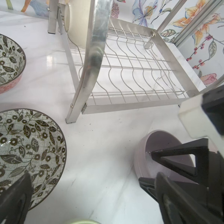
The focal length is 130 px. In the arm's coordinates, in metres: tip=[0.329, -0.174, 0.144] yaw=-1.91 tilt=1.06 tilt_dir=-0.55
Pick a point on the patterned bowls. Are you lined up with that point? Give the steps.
Patterned bowls: at (7, 153)
Spot straight below the gripper: (63, 187)
Error right in the image ≈ -0.089 m
Error up in the image ≈ 0.041 m
Image right, in the arm's axes = (cos(yaw), sin(yaw)) = (cos(-1.91), sin(-1.91)) = (-0.333, -0.943)
Image up, in the arm's axes = (-sin(yaw), cos(yaw)) = (0.943, -0.333)
Move = error right × image right + error up × image up = -0.089 × (-0.333, -0.943) + 0.041 × (0.943, -0.333) = (0.068, 0.070) m
Goal = tip + move = (0.329, -0.174) + (0.068, 0.070) = (0.397, -0.104) m
Length of the move = √(0.068² + 0.070²) = 0.098 m
Lined up (within 0.02 m)? 0.098 ≥ 0.02, so no
